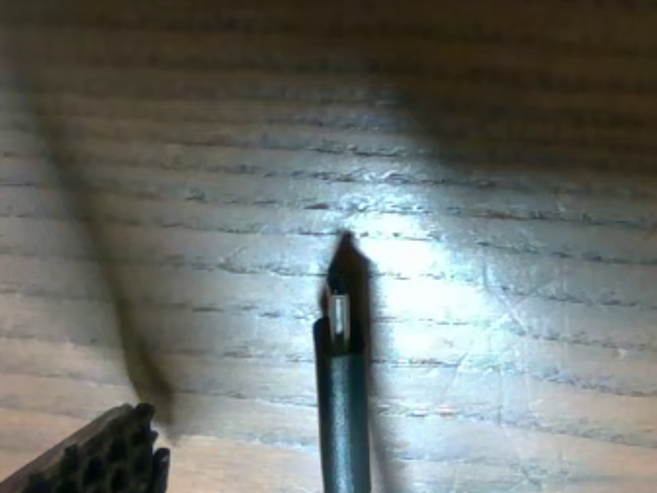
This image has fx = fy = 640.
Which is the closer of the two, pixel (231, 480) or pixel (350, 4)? pixel (350, 4)
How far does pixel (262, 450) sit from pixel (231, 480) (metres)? 0.010
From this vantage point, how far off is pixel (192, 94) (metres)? 0.072
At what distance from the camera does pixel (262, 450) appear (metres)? 0.108
